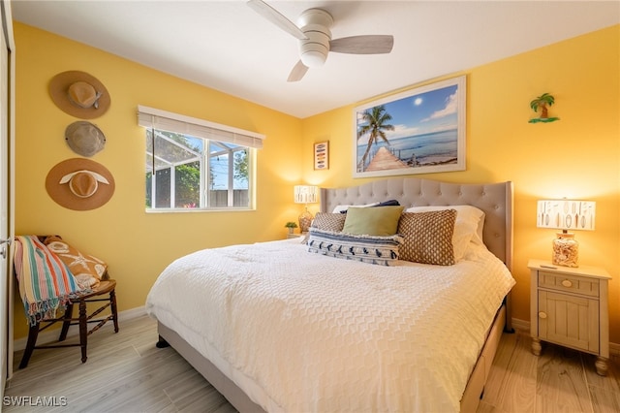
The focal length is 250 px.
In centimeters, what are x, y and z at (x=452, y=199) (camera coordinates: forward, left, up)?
(246, -140, 7)

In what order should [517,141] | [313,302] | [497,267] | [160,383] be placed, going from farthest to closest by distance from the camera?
[517,141] > [497,267] > [160,383] > [313,302]

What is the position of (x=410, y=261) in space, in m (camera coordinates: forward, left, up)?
(1.83, -0.73, -0.40)

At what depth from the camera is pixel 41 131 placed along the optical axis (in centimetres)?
202

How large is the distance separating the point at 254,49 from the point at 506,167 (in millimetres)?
2531

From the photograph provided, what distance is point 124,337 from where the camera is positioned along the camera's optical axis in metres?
2.09

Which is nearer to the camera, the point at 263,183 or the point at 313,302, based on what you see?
the point at 313,302

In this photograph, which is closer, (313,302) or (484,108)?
(313,302)

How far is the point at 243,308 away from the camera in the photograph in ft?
3.76

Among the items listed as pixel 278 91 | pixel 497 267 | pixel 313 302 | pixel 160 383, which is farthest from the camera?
pixel 278 91

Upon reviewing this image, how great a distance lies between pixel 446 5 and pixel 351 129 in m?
1.78

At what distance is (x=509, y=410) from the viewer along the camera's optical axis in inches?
53.8

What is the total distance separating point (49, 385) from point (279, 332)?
66.6 inches

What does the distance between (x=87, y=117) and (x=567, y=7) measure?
3.80 m

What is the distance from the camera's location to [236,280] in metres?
1.33

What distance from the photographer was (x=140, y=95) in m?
2.50

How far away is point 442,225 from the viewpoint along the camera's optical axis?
71.6 inches

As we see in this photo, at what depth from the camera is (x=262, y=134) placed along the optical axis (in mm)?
3484

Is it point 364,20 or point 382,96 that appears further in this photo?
point 382,96

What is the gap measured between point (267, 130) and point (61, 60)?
211 cm

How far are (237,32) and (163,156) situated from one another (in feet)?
5.05

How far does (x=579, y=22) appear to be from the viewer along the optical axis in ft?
6.10

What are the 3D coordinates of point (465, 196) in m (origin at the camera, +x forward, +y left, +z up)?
(2.39, -1.48, 0.10)
